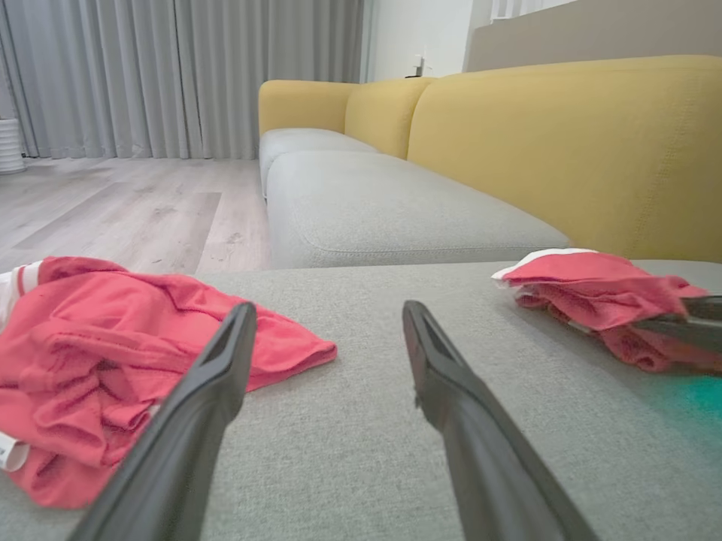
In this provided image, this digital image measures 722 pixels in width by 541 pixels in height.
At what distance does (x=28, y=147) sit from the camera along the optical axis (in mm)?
2890

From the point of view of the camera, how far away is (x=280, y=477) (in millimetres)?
180

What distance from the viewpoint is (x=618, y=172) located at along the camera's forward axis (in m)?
0.715

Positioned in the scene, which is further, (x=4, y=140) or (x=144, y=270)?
(x=4, y=140)

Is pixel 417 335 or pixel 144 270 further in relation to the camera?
pixel 144 270

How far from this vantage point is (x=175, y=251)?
53.09 inches

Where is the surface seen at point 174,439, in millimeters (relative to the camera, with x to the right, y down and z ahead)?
(-32, 29, 58)

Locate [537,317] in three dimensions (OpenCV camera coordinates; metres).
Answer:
(0.159, 0.043, 0.343)

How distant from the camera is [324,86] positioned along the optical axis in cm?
263.8

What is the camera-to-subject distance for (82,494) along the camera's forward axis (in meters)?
0.150

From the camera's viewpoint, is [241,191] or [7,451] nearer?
[7,451]

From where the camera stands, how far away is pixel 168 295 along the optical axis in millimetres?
283

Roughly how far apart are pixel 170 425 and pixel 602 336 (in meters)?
0.319

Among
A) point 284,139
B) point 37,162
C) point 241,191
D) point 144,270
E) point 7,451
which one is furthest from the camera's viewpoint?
point 37,162

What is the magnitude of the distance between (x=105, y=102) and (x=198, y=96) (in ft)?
2.545

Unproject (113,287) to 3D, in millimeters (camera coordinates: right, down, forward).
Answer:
(-178, 12, 247)

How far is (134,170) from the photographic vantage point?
104.91 inches

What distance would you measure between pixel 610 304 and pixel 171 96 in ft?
12.117

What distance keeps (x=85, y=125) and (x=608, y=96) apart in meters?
3.721

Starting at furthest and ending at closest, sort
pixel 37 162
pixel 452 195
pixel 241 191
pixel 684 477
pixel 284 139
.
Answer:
pixel 37 162 > pixel 241 191 > pixel 284 139 > pixel 452 195 > pixel 684 477

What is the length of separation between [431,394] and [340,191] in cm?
78.0

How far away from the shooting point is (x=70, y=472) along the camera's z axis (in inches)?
6.04

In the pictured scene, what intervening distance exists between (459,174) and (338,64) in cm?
271.0
